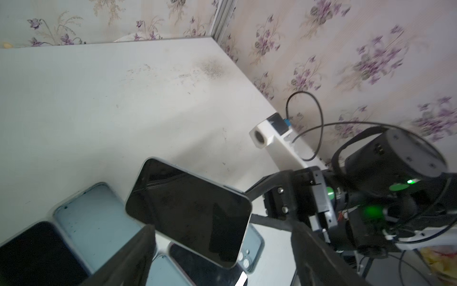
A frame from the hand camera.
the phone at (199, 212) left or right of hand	left
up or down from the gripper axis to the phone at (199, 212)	down
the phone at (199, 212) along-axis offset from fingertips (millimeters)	70
